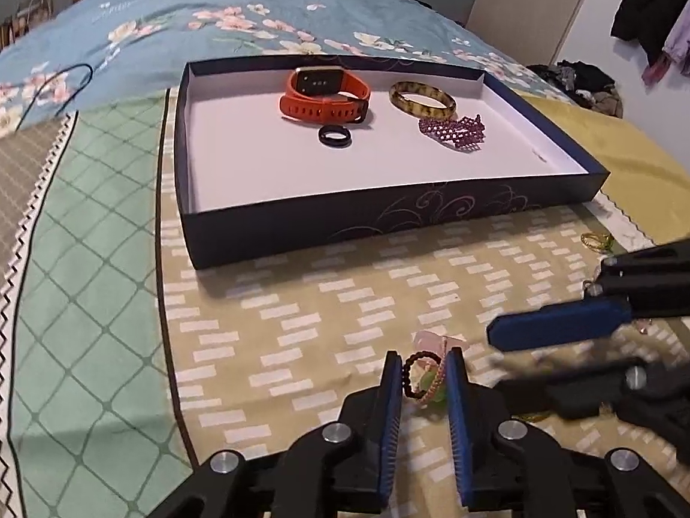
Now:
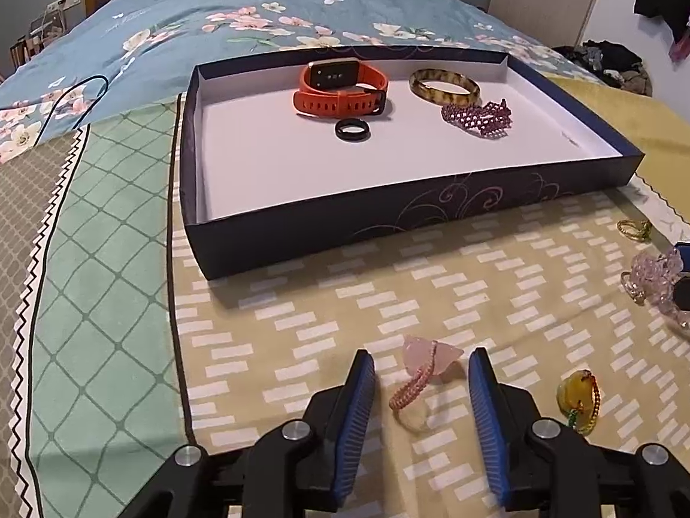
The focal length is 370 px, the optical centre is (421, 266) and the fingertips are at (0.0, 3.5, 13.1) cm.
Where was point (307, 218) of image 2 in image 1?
[292, 216]
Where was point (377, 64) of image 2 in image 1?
[360, 74]
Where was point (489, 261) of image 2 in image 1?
[460, 264]
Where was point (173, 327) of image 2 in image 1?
[161, 312]
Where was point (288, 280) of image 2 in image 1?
[273, 273]
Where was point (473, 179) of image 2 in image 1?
[448, 188]
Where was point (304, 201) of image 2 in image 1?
[290, 199]
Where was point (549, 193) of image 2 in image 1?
[518, 204]
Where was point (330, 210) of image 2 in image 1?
[314, 209]
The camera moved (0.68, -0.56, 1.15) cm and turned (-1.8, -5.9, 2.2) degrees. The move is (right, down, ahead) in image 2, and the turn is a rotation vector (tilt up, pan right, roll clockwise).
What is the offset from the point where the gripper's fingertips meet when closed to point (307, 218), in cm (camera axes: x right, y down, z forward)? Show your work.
Match in image 1: (292, 216)
Lens distortion: too large to triangulate
Depth by eye ≈ 14.1 cm
Right of the camera ≈ -4.5 cm
Down from the camera ≈ -1.9 cm
Offset = (right, down, depth) − fingertips = (-4.5, -1.9, 14.1) − (0.0, 3.5, 13.1) = (-4.5, -5.4, 1.0) cm
Between the fingers? no
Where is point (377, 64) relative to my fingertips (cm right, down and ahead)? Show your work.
Match in image 1: (360, 74)
Lens distortion: too large to triangulate
Depth by eye ≈ 28.2 cm
Right of the camera ≈ -3.7 cm
Down from the camera ≈ -17.3 cm
Offset = (right, down, depth) − fingertips = (-3.7, -17.3, 28.2) − (0.0, 3.5, 13.1) = (-3.7, -20.8, 15.1) cm
Between the fingers? no
